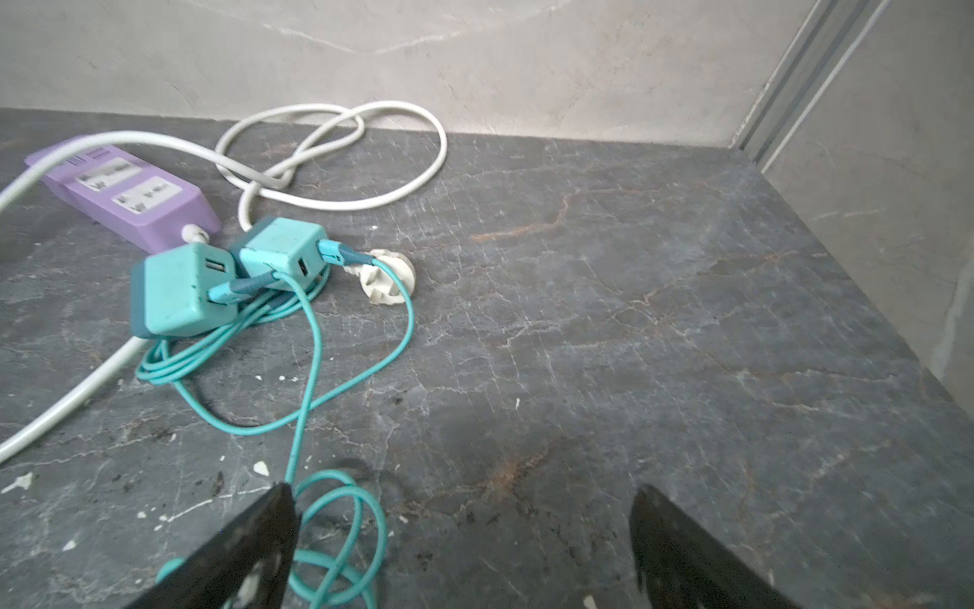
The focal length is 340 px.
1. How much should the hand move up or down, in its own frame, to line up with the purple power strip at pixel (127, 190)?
up: 45 millimetres
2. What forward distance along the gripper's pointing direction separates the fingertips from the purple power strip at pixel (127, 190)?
roughly 203 millimetres
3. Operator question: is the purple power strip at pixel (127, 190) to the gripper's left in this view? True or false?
true
